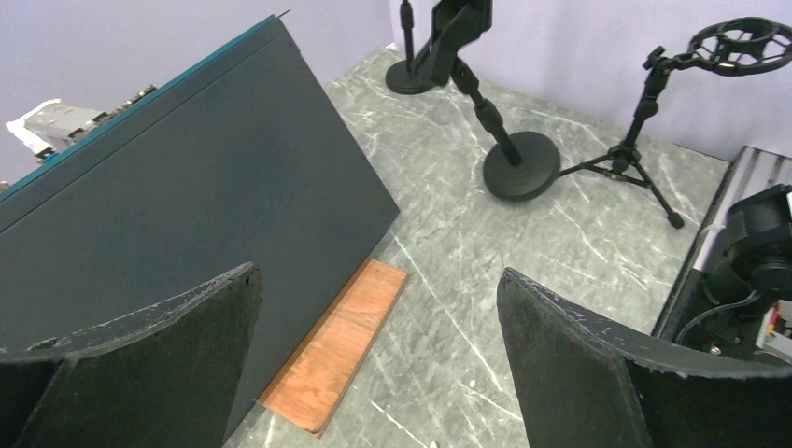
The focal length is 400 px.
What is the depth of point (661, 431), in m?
0.062
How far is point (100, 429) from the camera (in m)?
0.066
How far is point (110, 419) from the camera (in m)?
0.068
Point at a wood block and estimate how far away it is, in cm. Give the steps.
Position in the image: (306, 389)
Endpoints: (288, 419), (380, 262)
Apparent span = sqrt((380 - 288)^2 + (419 - 262)^2) = 182 px
Real span ≈ 21.7 cm
Depth = focal length * real span / apparent span = 400 * 21.7 / 182 = 47.7 cm
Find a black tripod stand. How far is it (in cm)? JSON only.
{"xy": [403, 81], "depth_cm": 80.8}
